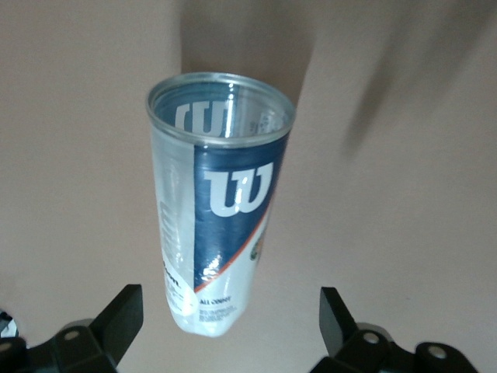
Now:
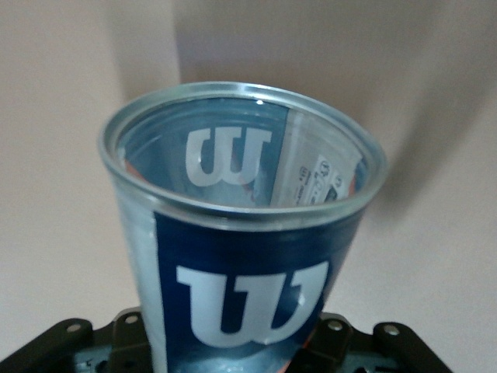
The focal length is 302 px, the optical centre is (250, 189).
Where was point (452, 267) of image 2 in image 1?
[372, 199]
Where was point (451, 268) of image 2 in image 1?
[372, 200]
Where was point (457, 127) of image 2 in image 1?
[373, 93]
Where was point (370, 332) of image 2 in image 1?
on the gripper
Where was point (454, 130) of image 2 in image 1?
[371, 95]
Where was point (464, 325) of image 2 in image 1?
[381, 248]
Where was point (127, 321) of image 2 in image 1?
on the gripper
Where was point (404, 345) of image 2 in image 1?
on the gripper
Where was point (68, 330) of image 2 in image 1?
on the gripper
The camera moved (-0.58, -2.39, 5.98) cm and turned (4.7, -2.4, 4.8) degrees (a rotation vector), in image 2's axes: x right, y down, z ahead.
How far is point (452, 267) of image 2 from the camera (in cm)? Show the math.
In image 1: (372, 199)
Lens distortion: small
Without the rotation = (372, 199) rotated by (-4.7, 2.4, -4.8) degrees = (389, 213)
Shift in x = 389 - 452 = -63 px
Pixels from centre = 389 - 250 = 139 px
Depth = (focal length * move right - pixels from centre * move ahead) / shift = (302 * (-0.58) - 139 * 5.98) / (-63) = (-175.16 - 831.22) / (-63) = -1006.38 / (-63) = 16.0 cm
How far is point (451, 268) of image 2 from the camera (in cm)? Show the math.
In image 1: (372, 200)
Lens distortion: small
Without the rotation = (372, 200) rotated by (-4.7, 2.4, -4.8) degrees = (389, 214)
Shift in x = 389 - 451 = -62 px
Pixels from centre = 389 - 250 = 139 px
Depth = (focal length * move right - pixels from centre * move ahead) / shift = (302 * (-0.58) - 139 * 5.98) / (-62) = (-175.16 - 831.22) / (-62) = -1006.38 / (-62) = 16.2 cm
